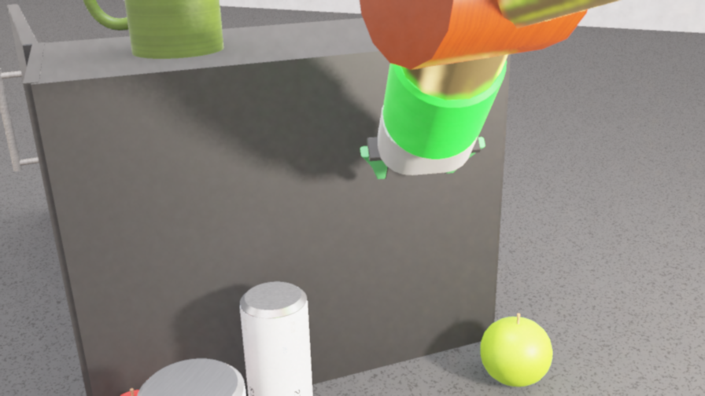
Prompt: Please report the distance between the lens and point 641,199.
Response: Somewhere near 1.064m.

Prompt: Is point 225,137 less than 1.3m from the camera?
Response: yes

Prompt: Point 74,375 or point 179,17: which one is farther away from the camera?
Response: point 74,375

